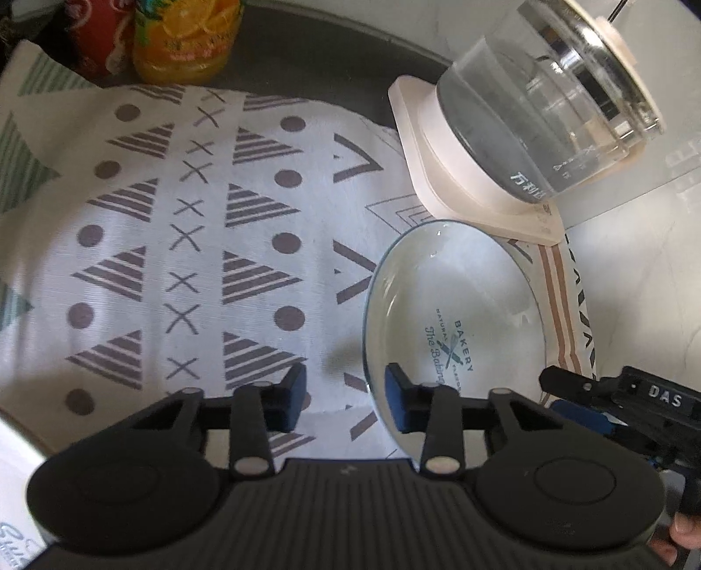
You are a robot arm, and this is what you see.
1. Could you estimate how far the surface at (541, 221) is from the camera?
0.303m from the camera.
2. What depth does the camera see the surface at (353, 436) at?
It's 0.181m away.
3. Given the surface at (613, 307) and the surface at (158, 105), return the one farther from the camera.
The farther one is the surface at (613, 307).
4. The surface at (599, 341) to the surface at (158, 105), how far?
About 1.061m, straight-line.
